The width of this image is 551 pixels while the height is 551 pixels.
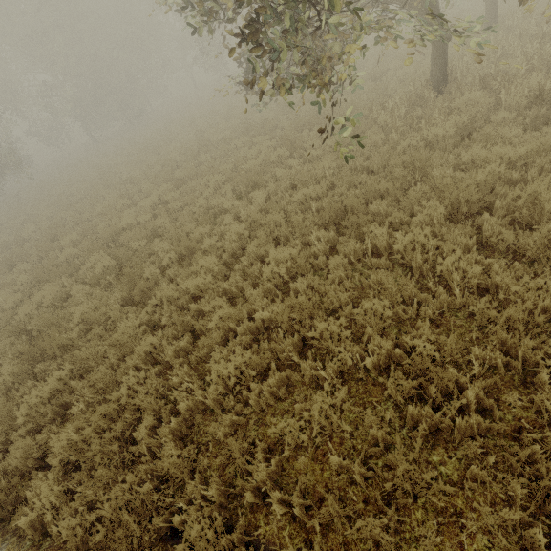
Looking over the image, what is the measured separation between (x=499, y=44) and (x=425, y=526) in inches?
506

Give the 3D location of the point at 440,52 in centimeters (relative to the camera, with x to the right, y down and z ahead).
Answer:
(456, -620, 846)

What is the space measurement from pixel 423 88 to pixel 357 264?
6.79 metres

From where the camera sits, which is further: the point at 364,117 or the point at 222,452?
the point at 364,117

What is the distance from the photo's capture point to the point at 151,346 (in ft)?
17.8

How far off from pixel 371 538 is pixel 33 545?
4.11 meters

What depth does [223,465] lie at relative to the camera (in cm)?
390

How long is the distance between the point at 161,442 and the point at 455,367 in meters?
3.74

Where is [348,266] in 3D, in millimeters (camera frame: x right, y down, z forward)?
(1305, -166, 5603)

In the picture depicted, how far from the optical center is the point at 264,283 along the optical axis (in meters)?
5.66

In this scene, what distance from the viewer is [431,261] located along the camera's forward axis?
483 centimetres

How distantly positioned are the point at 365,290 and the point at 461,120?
4.96 m

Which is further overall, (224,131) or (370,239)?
(224,131)

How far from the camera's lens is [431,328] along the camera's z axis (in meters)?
4.03

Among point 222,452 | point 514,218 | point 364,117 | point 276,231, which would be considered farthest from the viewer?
point 364,117

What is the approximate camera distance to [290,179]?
8.63 m

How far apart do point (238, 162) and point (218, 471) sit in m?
9.56

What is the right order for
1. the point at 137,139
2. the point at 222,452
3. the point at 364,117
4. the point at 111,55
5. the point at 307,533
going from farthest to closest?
the point at 111,55 > the point at 137,139 > the point at 364,117 > the point at 222,452 > the point at 307,533

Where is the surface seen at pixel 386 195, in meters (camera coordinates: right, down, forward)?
(2.31, -1.69, 6.46)

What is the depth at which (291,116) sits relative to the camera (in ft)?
40.6

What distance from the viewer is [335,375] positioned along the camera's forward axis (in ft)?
13.9

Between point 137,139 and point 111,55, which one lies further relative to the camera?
point 111,55

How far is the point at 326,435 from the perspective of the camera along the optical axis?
3.75m
